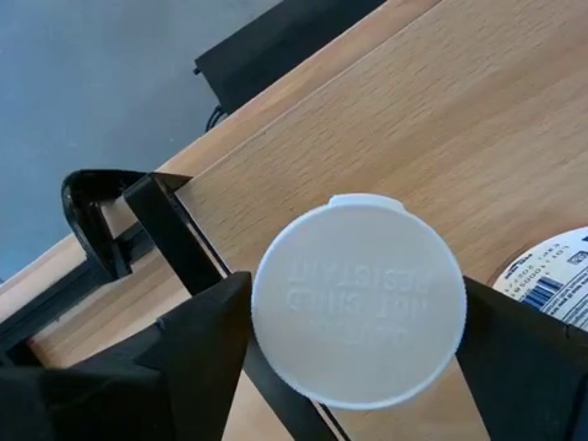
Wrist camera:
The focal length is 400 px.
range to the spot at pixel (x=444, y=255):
3.1 inches
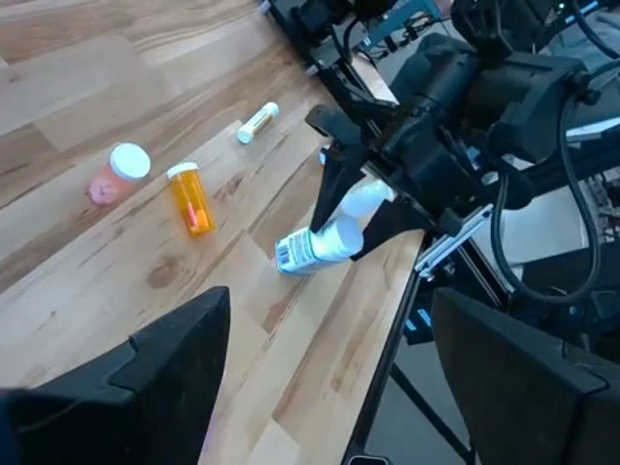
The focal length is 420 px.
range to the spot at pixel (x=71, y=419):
1.7 inches
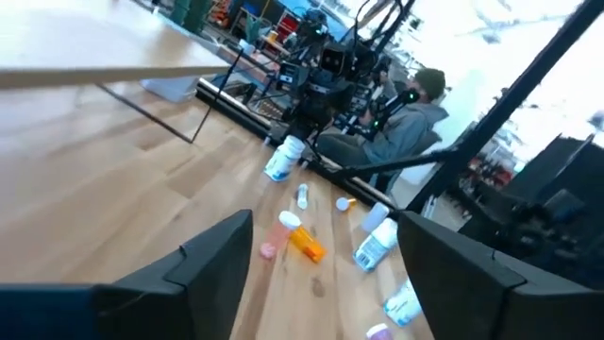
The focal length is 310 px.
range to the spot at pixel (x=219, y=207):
16.4 inches
